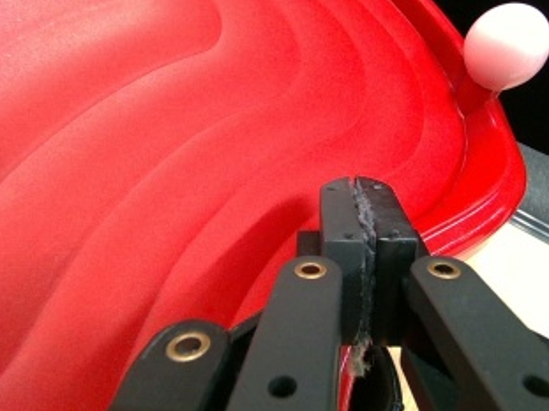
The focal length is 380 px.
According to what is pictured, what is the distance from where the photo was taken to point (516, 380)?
0.045 m

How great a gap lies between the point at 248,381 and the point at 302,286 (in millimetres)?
22

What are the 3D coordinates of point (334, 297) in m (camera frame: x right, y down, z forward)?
(0.010, 0.016, 0.065)

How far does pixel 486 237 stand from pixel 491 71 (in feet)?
0.216

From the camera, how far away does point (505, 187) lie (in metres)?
0.135

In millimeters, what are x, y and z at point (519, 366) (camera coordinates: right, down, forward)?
(32, 21, 47)

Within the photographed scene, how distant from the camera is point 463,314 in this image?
0.191 ft

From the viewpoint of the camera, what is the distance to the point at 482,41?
0.139 meters

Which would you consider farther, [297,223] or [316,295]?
[297,223]

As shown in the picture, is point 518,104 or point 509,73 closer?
point 509,73

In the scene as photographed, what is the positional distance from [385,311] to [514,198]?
0.087 m

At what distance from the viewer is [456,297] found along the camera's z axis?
0.206 ft

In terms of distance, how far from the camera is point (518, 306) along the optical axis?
1.441ft

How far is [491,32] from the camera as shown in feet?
0.447

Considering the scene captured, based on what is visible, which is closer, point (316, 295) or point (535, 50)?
point (316, 295)

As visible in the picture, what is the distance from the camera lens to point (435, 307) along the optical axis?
2.41 inches

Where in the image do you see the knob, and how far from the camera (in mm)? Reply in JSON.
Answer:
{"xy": [507, 44], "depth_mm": 133}

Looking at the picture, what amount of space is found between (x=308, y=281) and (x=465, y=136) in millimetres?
131
